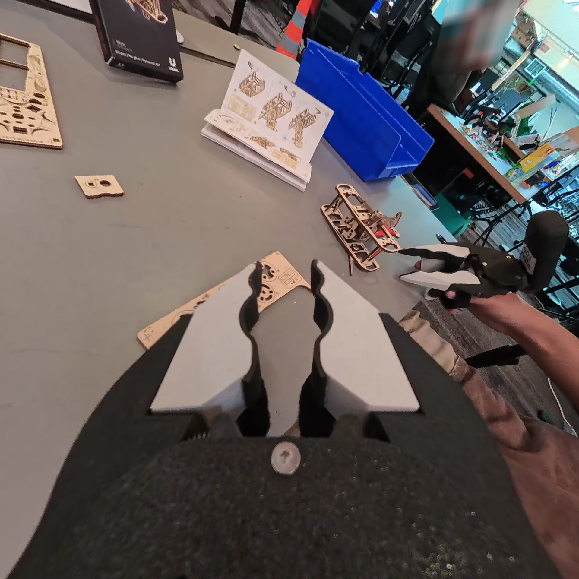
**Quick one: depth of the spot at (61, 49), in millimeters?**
around 289 mm

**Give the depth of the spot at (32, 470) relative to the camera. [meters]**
around 0.124 m

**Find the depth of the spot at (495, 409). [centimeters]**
around 33.2 cm

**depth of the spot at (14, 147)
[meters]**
around 0.204 m

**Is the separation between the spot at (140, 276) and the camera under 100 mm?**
nope

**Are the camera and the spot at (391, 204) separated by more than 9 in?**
yep

